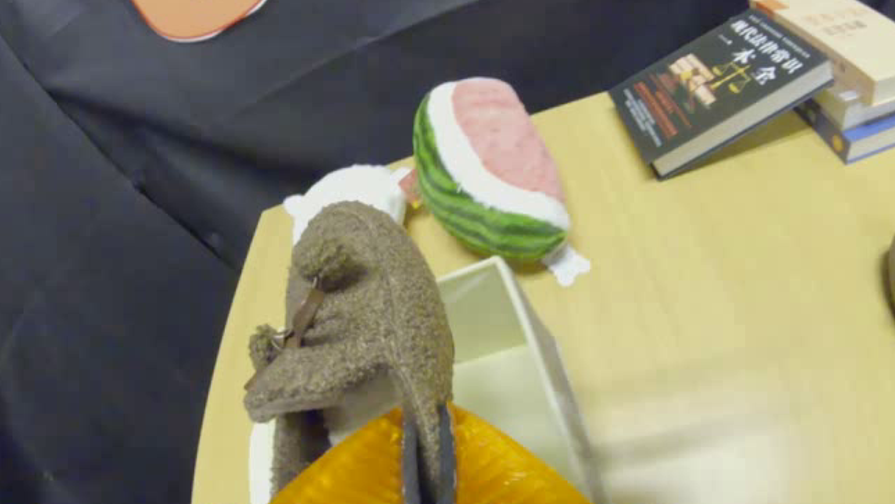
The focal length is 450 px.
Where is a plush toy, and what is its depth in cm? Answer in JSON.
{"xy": [486, 170], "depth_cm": 44.0}
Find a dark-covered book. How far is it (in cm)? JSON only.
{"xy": [745, 72], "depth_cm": 42.4}
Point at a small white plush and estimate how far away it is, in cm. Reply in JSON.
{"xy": [362, 183], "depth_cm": 54.2}
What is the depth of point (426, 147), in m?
0.50
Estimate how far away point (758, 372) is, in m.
0.29
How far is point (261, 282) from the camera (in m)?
0.66
